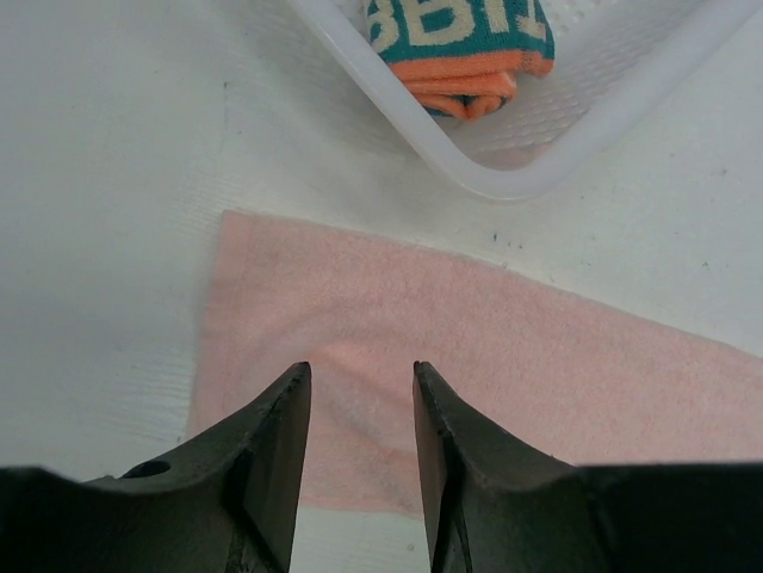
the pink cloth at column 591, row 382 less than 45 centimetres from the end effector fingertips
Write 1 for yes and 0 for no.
1
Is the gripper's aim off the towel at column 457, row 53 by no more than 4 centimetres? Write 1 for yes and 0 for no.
0
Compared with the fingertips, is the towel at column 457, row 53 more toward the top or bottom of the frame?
top
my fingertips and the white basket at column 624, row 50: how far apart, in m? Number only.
0.221
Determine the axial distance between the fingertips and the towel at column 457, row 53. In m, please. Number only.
0.158
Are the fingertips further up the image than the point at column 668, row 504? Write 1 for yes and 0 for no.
1
